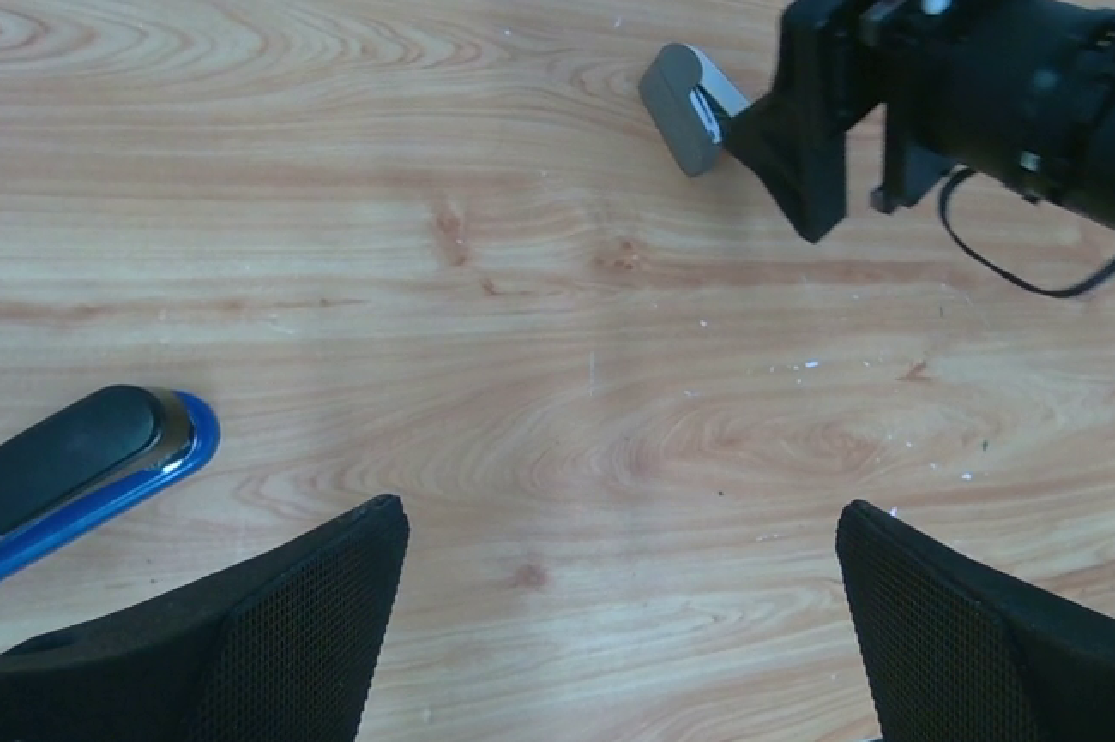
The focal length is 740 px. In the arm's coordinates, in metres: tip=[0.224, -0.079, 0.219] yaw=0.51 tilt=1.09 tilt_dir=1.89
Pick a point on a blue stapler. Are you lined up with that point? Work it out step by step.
Blue stapler: at (131, 439)
Where the gripper would land if it went straight down: (469, 530)
Error right in the image ≈ -0.126 m
Error up in the image ≈ 0.026 m
Image right, in the arm's axes = (cos(yaw), sin(yaw)) = (cos(0.51), sin(0.51)) = (0.873, 0.488)
Image up, in the arm's axes = (-sin(yaw), cos(yaw)) = (-0.488, 0.873)
Move = error right * image right + error up * image up = -0.126 * (0.873, 0.488) + 0.026 * (-0.488, 0.873) = (-0.123, -0.039) m
Goal = tip + move = (0.224, -0.079) + (-0.123, -0.039) = (0.101, -0.118) m
Length of the move = sqrt((-0.123)^2 + (-0.039)^2) = 0.129 m
Lined up (within 0.02 m)? 0.129 >= 0.02, so no
